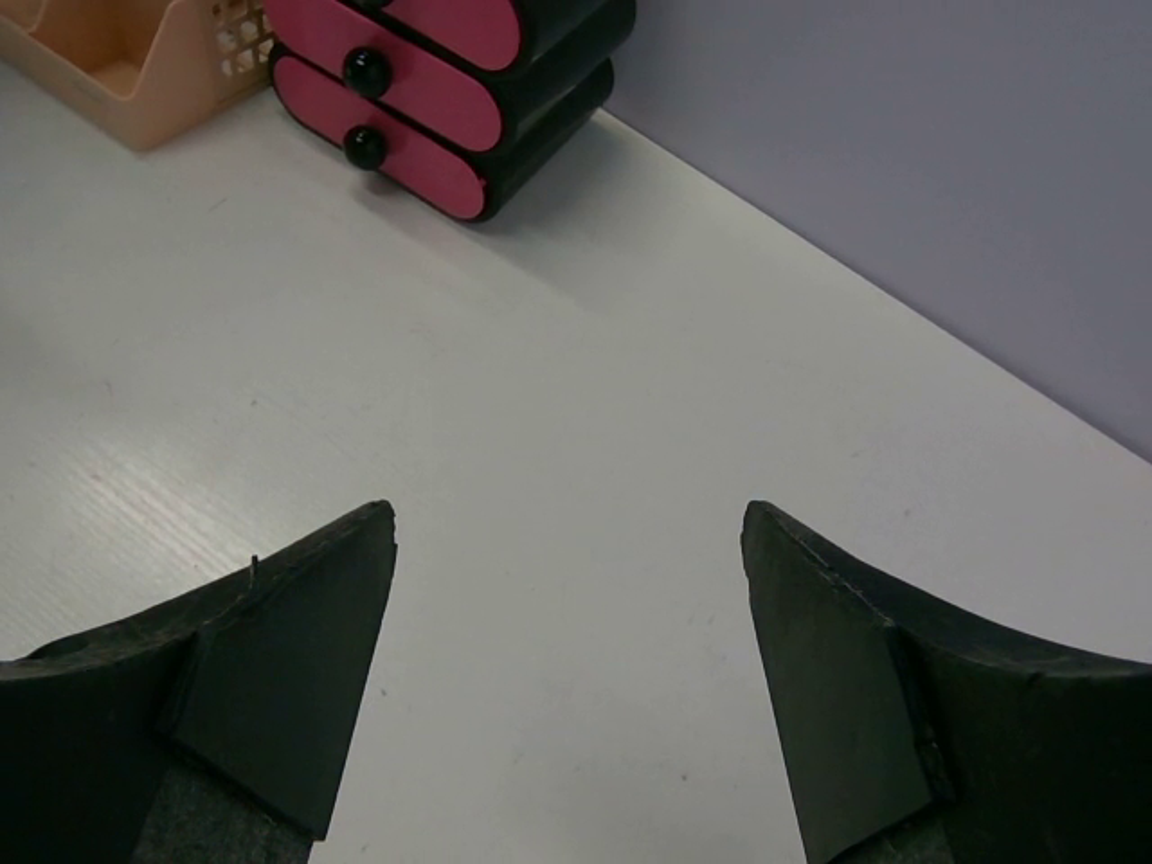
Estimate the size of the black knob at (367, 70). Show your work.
Real size ≈ 2.8 cm
Endpoints: (356, 93), (377, 51)
Size in pixels = sqrt((377 - 356)^2 + (93 - 51)^2) = 47 px
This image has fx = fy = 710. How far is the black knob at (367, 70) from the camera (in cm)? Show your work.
Distance from the camera = focal length * real size / size in pixels = 710 * 2.8 / 47 = 42.3 cm
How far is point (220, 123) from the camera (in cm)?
51.2
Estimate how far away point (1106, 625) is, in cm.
49.6
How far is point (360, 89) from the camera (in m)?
0.440
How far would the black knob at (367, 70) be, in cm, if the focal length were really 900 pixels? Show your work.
Distance from the camera = focal length * real size / size in pixels = 900 * 2.8 / 47 = 53.6 cm
